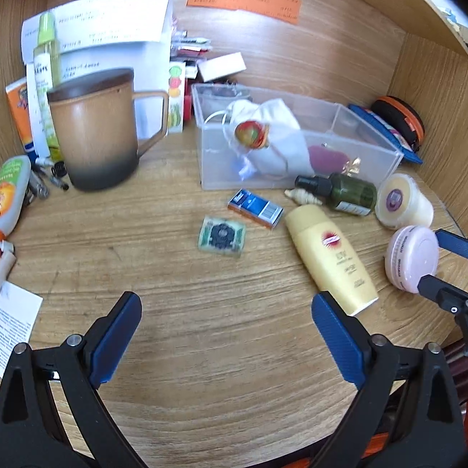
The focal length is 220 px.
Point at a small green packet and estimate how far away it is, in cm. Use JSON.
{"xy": [224, 236], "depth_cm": 17.0}
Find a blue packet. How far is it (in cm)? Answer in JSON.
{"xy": [256, 209], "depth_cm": 20.2}
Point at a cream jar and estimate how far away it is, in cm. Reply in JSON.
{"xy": [404, 205], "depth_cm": 18.6}
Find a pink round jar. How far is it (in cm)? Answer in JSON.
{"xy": [411, 257], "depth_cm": 13.7}
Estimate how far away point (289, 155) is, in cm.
20.3
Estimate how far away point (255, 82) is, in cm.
36.5
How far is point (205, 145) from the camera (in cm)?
17.9
